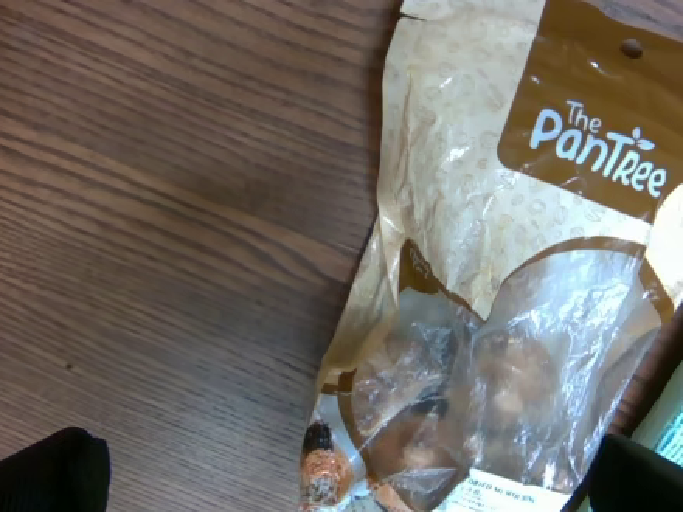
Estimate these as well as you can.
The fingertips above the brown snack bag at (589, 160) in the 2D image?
no
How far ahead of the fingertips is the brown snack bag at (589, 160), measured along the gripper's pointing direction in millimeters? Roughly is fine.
approx. 90 millimeters
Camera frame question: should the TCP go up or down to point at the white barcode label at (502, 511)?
down
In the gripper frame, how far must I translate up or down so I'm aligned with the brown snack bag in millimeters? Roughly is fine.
36 millimeters up
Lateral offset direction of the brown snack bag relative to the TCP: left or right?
right
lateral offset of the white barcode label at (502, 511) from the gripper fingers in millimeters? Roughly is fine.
62 millimeters right
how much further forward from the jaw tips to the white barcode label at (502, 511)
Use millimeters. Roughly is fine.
approx. 60 millimeters
